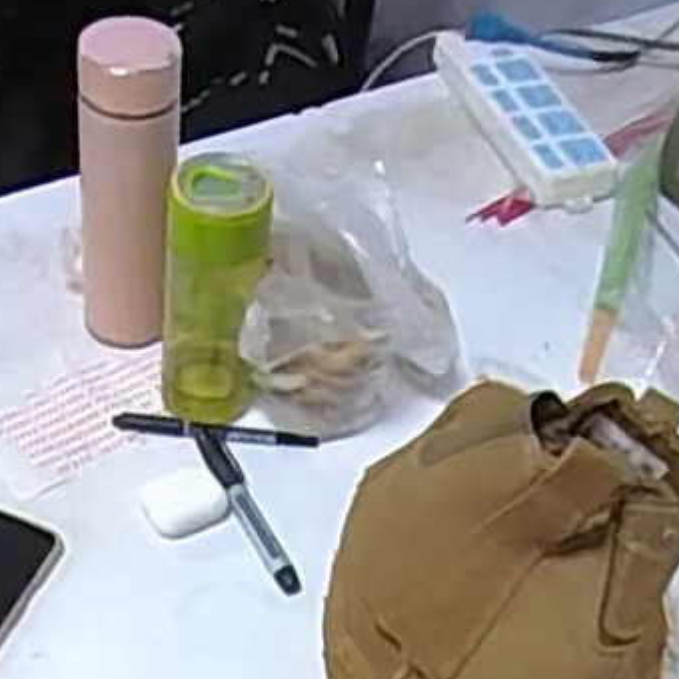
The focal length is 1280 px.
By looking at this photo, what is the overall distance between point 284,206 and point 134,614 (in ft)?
1.067

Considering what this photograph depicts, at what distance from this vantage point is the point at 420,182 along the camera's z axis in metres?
1.171

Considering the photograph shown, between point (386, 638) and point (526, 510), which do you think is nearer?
point (526, 510)

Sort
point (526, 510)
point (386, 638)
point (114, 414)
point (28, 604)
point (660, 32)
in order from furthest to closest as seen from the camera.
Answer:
1. point (660, 32)
2. point (114, 414)
3. point (28, 604)
4. point (386, 638)
5. point (526, 510)

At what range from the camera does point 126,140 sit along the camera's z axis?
0.854 m

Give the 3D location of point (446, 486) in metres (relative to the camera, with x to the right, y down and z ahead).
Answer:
(0.046, 0.064, 0.559)

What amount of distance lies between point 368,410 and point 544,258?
278 mm

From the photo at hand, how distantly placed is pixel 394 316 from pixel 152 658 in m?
0.283

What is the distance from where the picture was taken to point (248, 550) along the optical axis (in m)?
0.829

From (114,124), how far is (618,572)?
466 mm

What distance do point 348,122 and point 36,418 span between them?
48.0 centimetres

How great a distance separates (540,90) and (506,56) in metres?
0.074

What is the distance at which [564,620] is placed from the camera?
1.775ft

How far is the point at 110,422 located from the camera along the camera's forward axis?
2.976 feet

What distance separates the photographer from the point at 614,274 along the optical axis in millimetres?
1105

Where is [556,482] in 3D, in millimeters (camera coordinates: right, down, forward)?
(85, 57, 509)

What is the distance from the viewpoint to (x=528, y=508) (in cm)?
52.0

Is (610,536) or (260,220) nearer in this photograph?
(610,536)

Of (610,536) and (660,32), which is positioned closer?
(610,536)

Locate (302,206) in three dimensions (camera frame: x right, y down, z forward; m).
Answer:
(-0.028, -0.095, 0.959)

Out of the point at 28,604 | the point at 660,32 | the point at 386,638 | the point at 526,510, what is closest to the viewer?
the point at 526,510

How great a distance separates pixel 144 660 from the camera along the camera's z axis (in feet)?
2.557

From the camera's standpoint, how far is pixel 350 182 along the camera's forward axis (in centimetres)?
98.2
